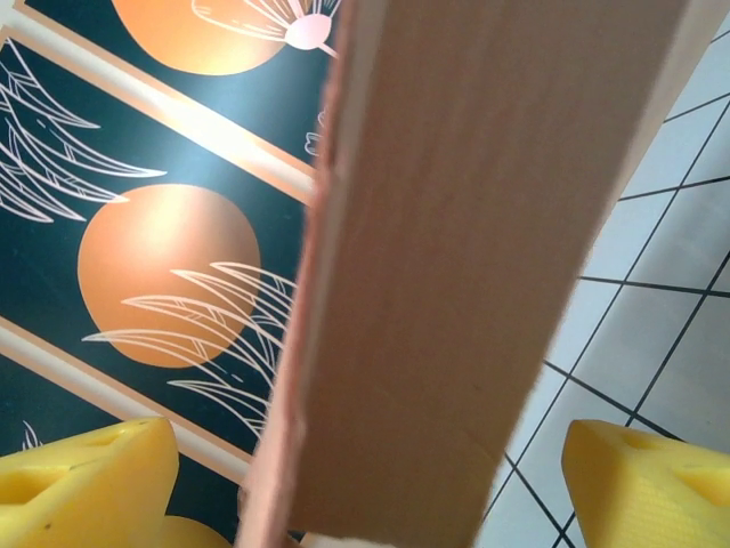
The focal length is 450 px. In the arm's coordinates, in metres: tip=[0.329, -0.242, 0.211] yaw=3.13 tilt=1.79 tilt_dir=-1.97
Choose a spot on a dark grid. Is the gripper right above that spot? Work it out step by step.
Dark grid: at (708, 291)
Spot straight below the gripper: below the image
Error right in the image ≈ 0.138 m
Error up in the image ≈ 0.220 m
Image right, in the arm's axes = (cos(yaw), sin(yaw)) = (cos(3.13), sin(3.13)) = (-1.000, 0.012)
Image up, in the arm's axes = (-sin(yaw), cos(yaw)) = (-0.012, -1.000)
Move = error right · image right + error up · image up = 0.138 · (-1.000, 0.012) + 0.220 · (-0.012, -1.000) = (-0.141, -0.218) m
Target = tip + move = (0.329, -0.242) + (-0.141, -0.218) = (0.188, -0.460) m
Length of the move = √((-0.141)² + (-0.218)²) = 0.260 m
Lined up (within 0.02 m)? 0.260 ≥ 0.02, so no
